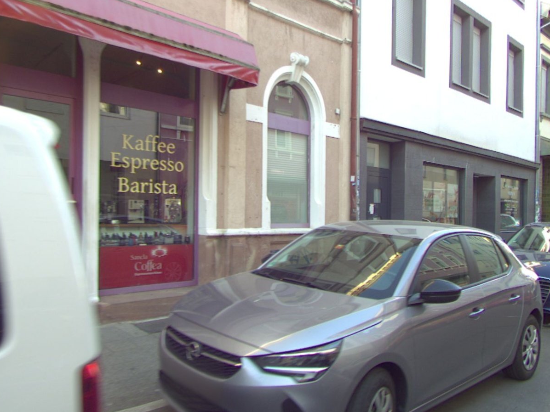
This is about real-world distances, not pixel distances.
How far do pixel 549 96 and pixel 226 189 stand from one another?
51.5 ft

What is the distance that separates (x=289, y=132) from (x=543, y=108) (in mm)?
12590

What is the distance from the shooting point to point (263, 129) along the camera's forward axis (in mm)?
7309

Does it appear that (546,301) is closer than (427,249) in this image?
No

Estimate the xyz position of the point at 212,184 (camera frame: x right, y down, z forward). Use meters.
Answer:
(-0.92, -0.30, 6.62)

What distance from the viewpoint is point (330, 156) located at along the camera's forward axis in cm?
854

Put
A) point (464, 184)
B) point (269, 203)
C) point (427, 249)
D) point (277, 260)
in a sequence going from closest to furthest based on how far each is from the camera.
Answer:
1. point (427, 249)
2. point (277, 260)
3. point (269, 203)
4. point (464, 184)

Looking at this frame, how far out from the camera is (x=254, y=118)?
23.5 feet

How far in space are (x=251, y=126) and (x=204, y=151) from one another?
93cm

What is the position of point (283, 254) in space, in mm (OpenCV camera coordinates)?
(67, 429, 4199)

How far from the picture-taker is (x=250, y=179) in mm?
7137

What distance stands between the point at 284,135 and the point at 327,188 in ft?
4.13

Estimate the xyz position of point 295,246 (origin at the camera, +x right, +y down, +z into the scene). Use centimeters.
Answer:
(18, 36, 423)

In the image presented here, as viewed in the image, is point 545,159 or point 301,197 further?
point 545,159

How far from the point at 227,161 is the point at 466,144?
7743 mm

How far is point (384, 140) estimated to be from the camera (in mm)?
10419

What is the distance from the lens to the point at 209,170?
21.7 ft

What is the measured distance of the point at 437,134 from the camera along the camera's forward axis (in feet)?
36.1

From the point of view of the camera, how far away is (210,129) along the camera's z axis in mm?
6617

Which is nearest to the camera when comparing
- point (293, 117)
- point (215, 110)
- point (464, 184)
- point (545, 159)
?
point (215, 110)

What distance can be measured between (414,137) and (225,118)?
17.1 feet

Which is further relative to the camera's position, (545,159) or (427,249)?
(545,159)

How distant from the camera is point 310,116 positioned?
8387 mm
